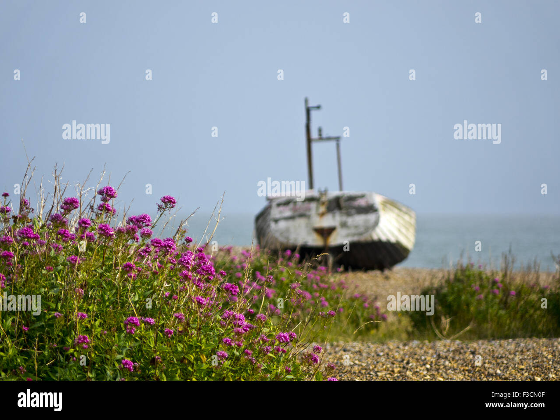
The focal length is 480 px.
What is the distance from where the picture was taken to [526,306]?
6.92 metres

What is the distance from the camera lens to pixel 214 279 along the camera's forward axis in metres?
3.59

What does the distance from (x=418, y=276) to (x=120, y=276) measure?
13168 mm

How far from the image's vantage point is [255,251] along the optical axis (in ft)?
24.3

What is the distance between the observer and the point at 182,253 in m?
3.58

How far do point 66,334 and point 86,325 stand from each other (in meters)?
0.17

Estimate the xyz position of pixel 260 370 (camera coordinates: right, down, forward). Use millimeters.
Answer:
(-112, 911, 2744)

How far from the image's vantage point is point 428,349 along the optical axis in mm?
5496

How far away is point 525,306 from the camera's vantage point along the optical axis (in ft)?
22.7

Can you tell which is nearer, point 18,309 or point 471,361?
point 18,309

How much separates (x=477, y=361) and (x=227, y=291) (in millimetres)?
2888

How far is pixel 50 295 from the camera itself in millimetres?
2825

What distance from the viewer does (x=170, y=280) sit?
319 centimetres

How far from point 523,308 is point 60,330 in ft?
20.8

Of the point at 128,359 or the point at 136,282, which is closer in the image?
the point at 128,359

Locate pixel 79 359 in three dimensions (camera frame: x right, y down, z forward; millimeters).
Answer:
(-1060, 790, 2549)

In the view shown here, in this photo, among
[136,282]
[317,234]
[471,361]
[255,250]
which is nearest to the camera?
[136,282]

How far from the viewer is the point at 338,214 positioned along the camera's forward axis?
13.0 m

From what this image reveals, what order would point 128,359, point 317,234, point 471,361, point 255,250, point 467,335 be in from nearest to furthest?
1. point 128,359
2. point 471,361
3. point 467,335
4. point 255,250
5. point 317,234

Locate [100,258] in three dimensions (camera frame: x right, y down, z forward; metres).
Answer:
(-1.19, 0.32, 3.19)

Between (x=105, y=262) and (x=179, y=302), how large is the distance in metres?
0.59

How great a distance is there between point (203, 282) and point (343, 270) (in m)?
10.9
